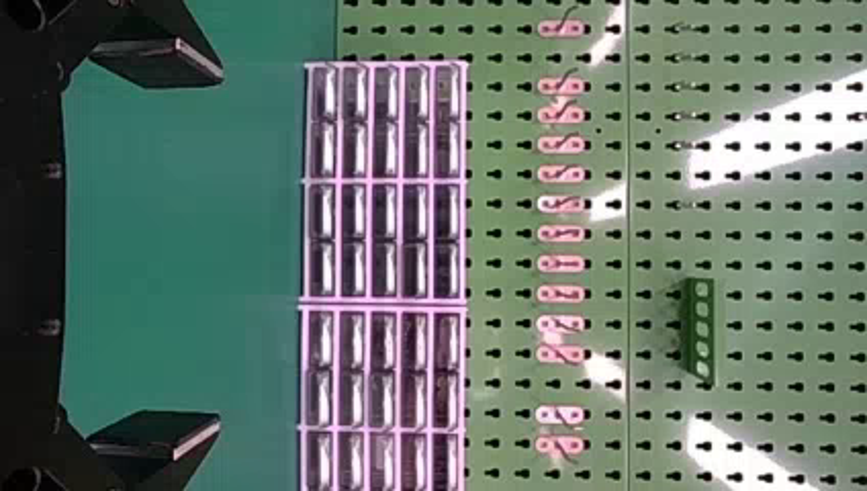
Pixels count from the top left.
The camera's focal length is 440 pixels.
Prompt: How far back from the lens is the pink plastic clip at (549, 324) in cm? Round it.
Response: I'd say 74 cm.

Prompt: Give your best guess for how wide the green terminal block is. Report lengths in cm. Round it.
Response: About 5 cm across.

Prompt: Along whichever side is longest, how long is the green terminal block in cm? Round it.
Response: Looks like 16 cm.

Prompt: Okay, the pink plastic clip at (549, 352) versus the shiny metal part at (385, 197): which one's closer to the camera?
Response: Looks like the shiny metal part.

